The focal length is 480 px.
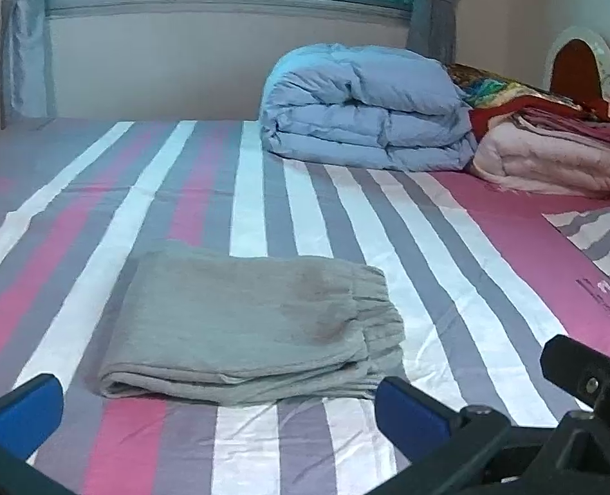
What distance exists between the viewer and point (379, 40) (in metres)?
1.946

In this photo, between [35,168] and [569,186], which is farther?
[569,186]

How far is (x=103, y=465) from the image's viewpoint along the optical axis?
1.118 feet

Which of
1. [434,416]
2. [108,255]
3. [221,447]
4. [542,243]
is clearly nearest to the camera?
[434,416]

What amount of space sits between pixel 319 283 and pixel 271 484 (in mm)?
250

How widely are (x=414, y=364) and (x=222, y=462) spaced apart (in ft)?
0.827

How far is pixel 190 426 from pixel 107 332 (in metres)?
0.174

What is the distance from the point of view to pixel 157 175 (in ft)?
3.304

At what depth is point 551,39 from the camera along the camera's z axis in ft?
5.274

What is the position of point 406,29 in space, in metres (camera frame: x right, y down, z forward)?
(0.494, -0.973, 1.961)

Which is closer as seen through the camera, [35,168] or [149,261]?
[149,261]

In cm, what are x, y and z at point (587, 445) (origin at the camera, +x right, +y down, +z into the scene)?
(6.2, 4.0, 8.1)

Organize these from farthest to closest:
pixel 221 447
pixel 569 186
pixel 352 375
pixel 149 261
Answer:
1. pixel 569 186
2. pixel 149 261
3. pixel 352 375
4. pixel 221 447

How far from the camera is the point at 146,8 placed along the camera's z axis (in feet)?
5.688

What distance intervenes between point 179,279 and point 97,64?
1.646 meters

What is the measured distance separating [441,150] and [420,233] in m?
0.473

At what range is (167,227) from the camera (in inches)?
30.49

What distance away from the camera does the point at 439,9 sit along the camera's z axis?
5.987 ft

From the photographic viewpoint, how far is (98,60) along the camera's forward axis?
5.786 ft

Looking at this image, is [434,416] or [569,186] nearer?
[434,416]

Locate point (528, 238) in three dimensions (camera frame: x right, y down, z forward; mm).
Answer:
(468, -22, 909)

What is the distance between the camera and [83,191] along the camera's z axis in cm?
89.1

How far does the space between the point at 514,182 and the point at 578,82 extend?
65.4 centimetres
